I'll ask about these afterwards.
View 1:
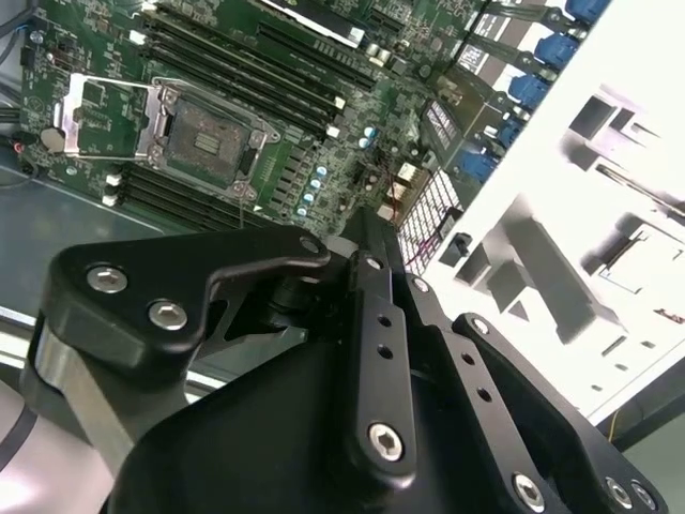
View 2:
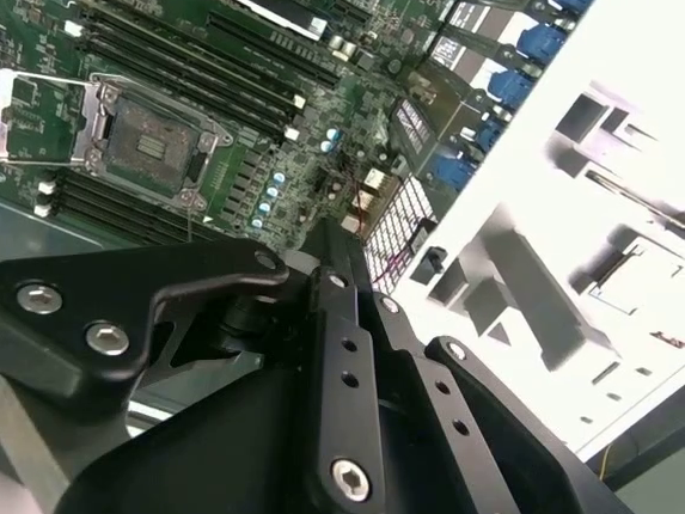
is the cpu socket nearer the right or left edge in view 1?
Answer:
left
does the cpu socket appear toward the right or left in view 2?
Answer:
left
